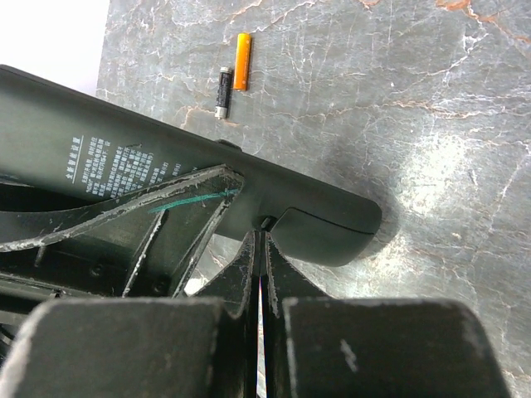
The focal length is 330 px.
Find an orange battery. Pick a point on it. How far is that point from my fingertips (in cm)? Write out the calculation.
Where the fingertips would meet: at (259, 239), depth ≈ 14.9 cm
Orange battery: at (244, 37), depth ≈ 25.2 cm
Forward = object depth - fingertip depth = 25.2 - 14.9 = 10.3 cm
Right of the fingertips ≈ -1.3 cm
Down from the fingertips ≈ -14.5 cm
Straight-line distance = √(forward² + right² + down²) = √(10.3² + (-1.3)² + (-14.5)²) = 17.8 cm
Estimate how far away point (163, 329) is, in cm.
3.3
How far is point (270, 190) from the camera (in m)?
0.148
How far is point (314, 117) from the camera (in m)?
0.217
